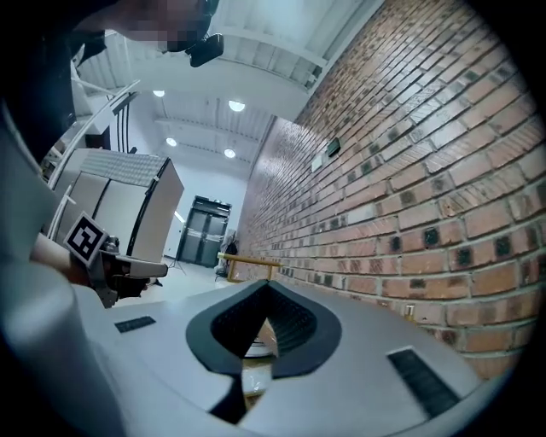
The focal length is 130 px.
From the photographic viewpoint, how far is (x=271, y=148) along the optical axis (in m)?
2.52

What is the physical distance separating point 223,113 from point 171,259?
6185 millimetres

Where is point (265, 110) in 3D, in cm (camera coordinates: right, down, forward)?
(-4.6, -135.2, 137.1)

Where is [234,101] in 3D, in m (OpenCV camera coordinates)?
(-0.445, -1.462, 1.277)

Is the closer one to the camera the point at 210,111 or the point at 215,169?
the point at 210,111

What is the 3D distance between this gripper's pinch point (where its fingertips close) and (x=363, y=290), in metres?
0.40

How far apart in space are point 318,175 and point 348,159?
0.22m

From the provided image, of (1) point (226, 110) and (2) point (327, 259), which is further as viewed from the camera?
(1) point (226, 110)

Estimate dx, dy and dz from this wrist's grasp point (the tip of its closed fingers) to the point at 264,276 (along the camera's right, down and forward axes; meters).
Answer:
(-0.043, 0.519, 1.040)

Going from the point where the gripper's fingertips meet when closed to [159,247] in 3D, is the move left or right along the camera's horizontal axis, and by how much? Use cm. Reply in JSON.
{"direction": "left", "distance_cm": 171.3}

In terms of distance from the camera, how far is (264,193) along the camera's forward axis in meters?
2.07

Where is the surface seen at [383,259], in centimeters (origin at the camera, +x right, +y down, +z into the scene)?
(32.8, 12.3, 28.8)

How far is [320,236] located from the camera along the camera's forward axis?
1.923 ft

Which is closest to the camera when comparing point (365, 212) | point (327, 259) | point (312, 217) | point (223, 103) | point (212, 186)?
point (365, 212)

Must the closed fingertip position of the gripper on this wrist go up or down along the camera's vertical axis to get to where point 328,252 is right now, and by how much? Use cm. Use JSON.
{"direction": "down", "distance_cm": 10.0}

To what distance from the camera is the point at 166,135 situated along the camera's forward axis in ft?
16.22

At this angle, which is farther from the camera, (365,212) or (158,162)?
(158,162)

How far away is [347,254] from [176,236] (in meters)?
5.95

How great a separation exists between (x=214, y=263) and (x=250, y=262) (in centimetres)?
536.8

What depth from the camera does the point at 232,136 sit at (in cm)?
500.9

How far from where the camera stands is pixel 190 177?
18.466 ft

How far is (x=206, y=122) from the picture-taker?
453.4 cm

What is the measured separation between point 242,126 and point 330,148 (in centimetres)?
551.7

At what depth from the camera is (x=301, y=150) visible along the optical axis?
1.04 meters

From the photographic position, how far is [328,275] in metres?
0.47

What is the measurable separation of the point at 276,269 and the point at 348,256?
0.62 metres

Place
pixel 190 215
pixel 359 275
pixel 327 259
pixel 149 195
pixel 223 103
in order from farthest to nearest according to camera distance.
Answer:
1. pixel 190 215
2. pixel 223 103
3. pixel 149 195
4. pixel 327 259
5. pixel 359 275
